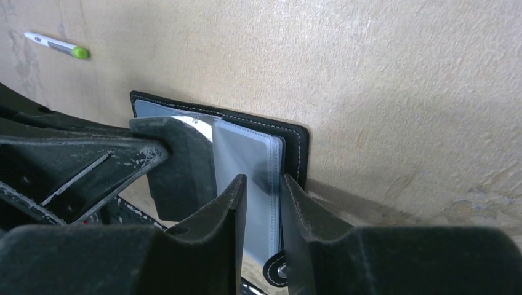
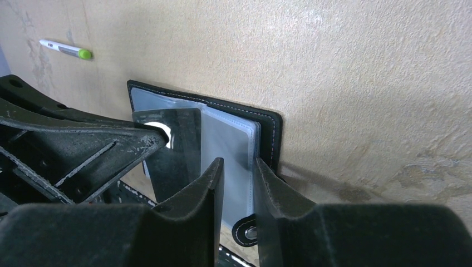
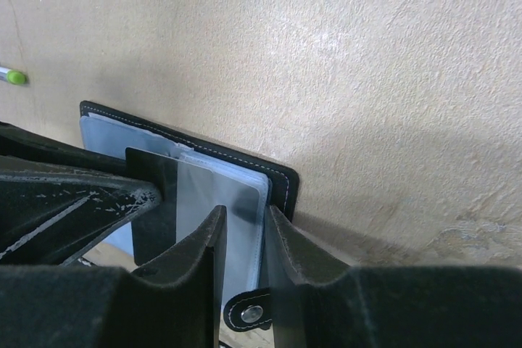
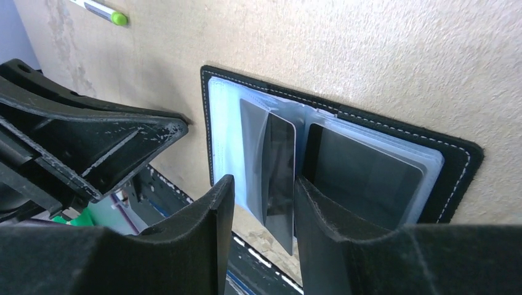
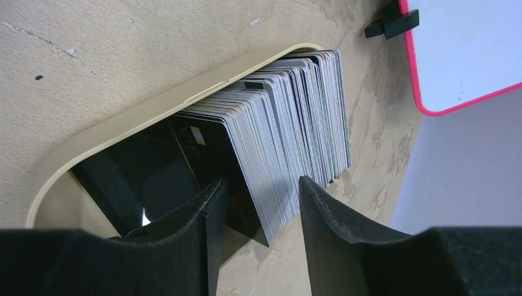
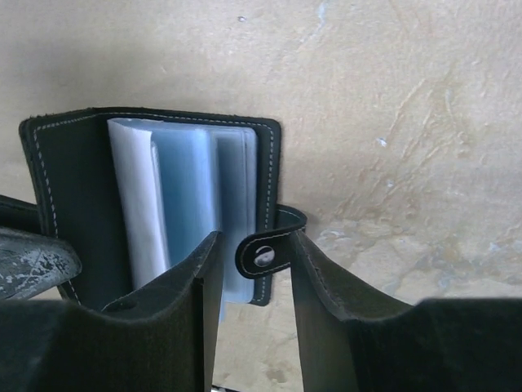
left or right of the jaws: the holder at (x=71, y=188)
Left
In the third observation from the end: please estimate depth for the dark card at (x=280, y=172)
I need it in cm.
16.1 cm
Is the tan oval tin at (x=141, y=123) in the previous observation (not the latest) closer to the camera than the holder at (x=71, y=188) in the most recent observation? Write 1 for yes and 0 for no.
1
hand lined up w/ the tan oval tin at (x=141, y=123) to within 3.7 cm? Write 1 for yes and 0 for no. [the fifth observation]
0
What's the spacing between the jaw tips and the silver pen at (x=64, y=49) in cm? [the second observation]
25.9 cm
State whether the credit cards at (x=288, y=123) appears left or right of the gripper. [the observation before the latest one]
Right
